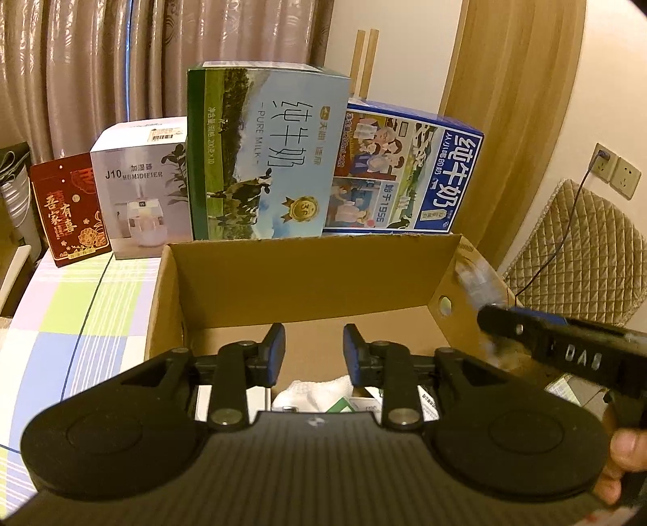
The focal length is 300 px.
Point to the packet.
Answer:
[481, 283]

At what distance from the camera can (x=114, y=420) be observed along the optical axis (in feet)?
0.161

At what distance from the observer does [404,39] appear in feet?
1.911

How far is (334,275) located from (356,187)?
21.7 centimetres

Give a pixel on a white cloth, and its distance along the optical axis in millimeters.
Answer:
(320,391), 250 millimeters

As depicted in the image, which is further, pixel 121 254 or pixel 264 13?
pixel 264 13

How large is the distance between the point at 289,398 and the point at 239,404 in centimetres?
19.6

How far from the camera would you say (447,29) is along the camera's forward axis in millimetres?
443

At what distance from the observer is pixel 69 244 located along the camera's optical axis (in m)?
0.349

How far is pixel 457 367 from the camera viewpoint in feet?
0.260

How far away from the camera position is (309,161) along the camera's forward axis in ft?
1.304

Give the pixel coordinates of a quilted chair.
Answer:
(578, 259)

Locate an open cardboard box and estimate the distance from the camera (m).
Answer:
[307,279], 0.322 m

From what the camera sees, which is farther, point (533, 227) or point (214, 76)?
point (533, 227)

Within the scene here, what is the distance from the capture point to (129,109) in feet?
3.151

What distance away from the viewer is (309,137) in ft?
1.227

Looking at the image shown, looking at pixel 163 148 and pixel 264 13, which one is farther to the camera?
pixel 264 13

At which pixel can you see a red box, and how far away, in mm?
[69,211], 325 mm

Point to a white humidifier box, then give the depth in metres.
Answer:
(142, 190), 0.345 metres

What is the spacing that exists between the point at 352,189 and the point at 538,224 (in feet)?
2.137

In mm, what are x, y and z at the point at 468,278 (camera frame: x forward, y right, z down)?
(332, 184, 27)

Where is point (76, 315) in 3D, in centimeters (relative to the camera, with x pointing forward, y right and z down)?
(30.6, -32.2, 7.9)

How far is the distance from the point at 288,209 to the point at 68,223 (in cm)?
34.3
